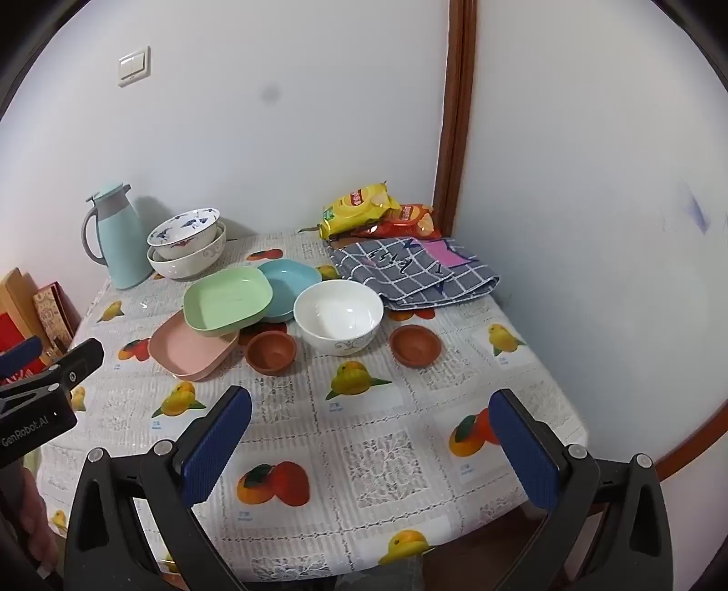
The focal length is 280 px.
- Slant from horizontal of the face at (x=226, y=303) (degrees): 3
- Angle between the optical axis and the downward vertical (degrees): 50
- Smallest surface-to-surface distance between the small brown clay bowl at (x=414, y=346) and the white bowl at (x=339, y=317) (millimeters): 19
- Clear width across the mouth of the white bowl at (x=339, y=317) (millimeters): 115
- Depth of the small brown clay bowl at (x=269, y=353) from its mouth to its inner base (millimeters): 22
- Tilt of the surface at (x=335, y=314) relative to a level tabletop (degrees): 36
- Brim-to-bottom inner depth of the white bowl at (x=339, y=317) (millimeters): 48
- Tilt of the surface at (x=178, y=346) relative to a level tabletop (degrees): 6
